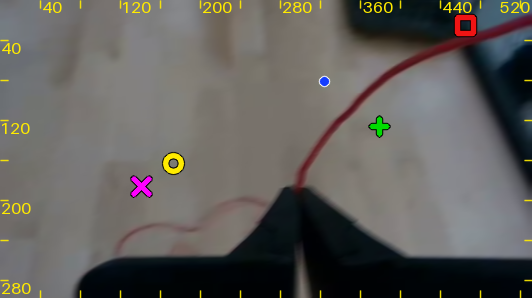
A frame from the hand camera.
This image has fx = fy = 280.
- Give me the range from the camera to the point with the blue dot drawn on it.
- 34.6 centimeters
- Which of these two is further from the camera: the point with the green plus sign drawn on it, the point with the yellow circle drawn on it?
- the point with the green plus sign drawn on it
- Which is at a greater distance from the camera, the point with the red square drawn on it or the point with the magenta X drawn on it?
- the point with the red square drawn on it
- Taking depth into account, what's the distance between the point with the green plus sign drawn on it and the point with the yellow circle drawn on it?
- 23.6 centimeters
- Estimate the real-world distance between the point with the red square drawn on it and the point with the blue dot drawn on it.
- 24.4 centimeters
